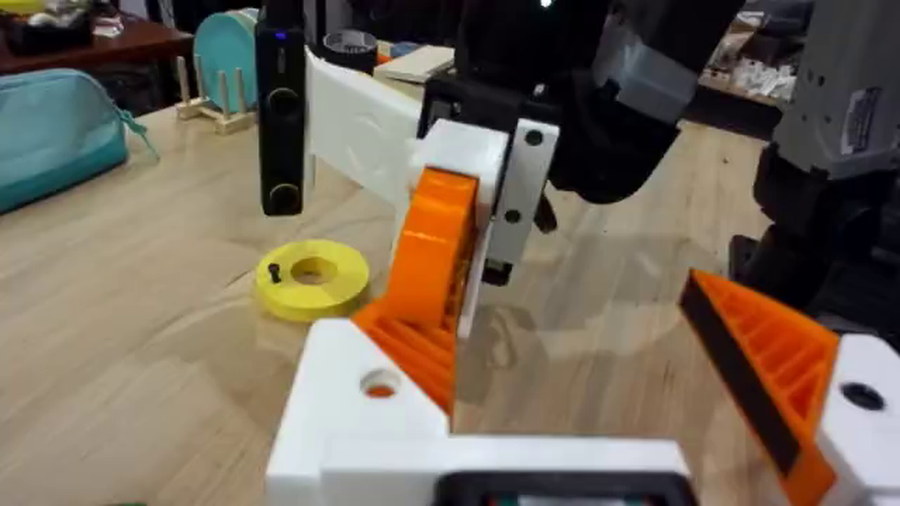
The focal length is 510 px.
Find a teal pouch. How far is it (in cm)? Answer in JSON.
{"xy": [63, 124], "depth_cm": 48.2}
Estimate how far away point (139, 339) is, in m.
0.357
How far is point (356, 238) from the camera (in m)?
0.487
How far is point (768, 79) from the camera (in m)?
1.508
